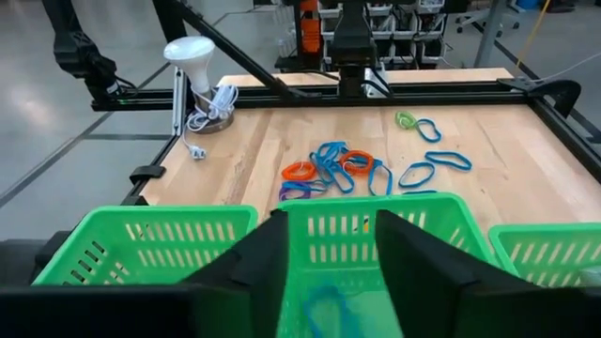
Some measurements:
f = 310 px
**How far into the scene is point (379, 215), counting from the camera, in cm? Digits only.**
10.1

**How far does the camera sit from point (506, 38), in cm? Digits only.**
305.8

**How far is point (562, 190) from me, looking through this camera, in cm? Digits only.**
44.1

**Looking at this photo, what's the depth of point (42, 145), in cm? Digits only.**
222.8

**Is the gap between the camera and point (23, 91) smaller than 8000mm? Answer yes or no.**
Yes

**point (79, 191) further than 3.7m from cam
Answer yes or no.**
No

